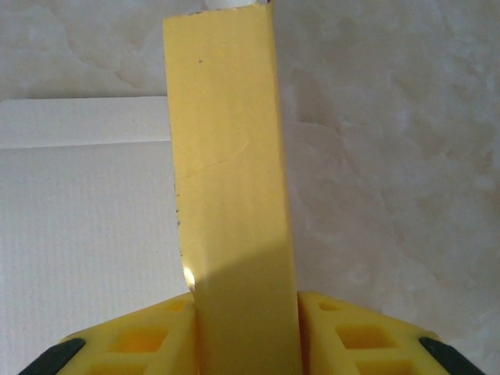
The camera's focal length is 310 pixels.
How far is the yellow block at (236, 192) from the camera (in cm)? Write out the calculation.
Physical size ≈ 2.8 cm
Edge pixels: (177, 198), (286, 188)
Size in the image = sqrt((286 - 177)^2 + (198 - 188)^2) = 109 px
Distance = focal length * physical size / size in the image = 310 * 2.8 / 109 = 8.0 cm
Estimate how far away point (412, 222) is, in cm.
21.9
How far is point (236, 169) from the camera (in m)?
0.08
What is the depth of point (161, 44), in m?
0.20
